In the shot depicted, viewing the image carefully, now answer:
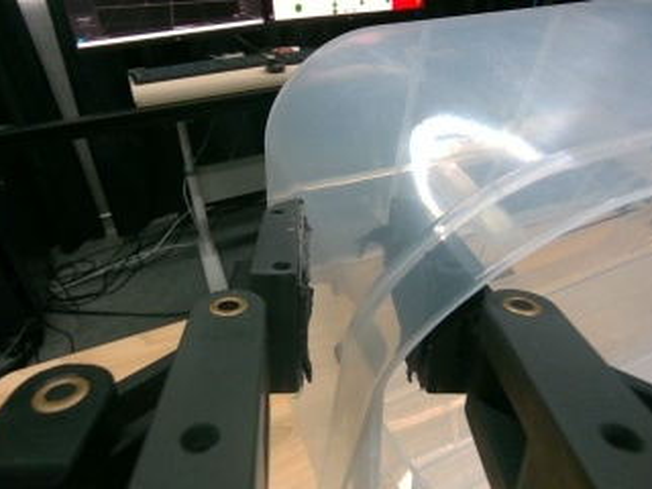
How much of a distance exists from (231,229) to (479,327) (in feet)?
6.590

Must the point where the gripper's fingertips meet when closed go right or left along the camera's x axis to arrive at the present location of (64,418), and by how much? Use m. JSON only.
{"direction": "left", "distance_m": 0.038}

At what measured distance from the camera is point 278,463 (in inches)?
13.20

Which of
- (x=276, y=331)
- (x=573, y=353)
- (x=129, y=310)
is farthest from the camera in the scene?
(x=129, y=310)

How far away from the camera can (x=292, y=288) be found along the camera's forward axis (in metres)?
0.081

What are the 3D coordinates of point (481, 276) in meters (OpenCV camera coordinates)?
(0.027, 0.006, 0.078)

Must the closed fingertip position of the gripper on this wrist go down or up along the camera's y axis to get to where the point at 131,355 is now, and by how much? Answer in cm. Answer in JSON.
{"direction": "down", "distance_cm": 10.6}

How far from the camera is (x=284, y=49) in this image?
61.64 inches

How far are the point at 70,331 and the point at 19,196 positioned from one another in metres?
0.603

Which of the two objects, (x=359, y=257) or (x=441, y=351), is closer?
(x=441, y=351)

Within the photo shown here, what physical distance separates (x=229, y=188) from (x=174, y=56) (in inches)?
22.27

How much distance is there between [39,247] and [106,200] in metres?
0.370

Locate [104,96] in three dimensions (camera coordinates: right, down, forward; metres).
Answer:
(-0.870, -0.581, 1.710)

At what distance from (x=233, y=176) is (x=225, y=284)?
1.364 feet

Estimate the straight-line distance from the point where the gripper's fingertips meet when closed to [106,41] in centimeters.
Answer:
158.6

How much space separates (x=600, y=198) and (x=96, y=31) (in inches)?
63.94

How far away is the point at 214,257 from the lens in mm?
1764

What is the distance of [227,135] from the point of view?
76.24 inches

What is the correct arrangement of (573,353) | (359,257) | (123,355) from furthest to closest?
(123,355) > (359,257) > (573,353)

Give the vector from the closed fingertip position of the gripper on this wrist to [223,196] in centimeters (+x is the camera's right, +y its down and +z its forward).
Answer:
(-41.0, -19.5, 161.0)

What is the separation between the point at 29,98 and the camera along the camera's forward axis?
5.282ft

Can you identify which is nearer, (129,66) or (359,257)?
(359,257)

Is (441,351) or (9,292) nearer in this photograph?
(441,351)

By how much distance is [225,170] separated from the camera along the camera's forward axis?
1.676 metres

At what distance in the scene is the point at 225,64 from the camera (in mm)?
1422

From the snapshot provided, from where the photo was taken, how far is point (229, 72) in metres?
1.355

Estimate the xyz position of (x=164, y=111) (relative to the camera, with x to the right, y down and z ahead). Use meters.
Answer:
(-0.367, -0.302, 0.989)
